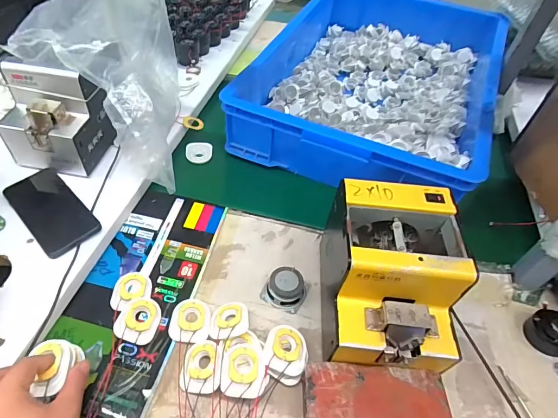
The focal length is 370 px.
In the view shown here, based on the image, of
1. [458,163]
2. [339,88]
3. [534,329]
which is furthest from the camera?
[339,88]

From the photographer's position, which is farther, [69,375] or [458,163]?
[458,163]

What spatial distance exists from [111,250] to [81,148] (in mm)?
159

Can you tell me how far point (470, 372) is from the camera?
0.450 m

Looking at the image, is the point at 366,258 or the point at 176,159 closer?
the point at 366,258

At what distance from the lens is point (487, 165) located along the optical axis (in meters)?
0.549

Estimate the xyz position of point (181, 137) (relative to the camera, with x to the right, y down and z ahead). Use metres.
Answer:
(-0.188, -0.136, 0.695)

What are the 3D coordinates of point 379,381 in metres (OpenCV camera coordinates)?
(0.104, 0.183, 0.392)

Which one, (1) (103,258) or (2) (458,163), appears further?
(2) (458,163)

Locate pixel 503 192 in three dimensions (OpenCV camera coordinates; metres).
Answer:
(0.367, -0.025, 0.650)

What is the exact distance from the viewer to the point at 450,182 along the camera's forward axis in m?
0.538

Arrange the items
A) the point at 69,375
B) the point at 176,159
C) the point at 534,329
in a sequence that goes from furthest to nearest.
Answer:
the point at 176,159, the point at 534,329, the point at 69,375

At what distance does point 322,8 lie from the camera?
92.9 centimetres

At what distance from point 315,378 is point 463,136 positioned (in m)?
0.511

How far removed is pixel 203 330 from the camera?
443mm

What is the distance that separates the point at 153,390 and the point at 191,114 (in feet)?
1.657

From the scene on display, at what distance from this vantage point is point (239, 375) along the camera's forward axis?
0.399 metres

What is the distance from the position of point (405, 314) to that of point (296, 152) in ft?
1.158

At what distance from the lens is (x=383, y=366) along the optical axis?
40.4 centimetres

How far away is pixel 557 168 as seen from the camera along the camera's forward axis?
578 millimetres

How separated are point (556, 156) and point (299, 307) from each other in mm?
438

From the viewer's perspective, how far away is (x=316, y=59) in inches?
34.64

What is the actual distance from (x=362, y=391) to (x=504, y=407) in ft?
0.553
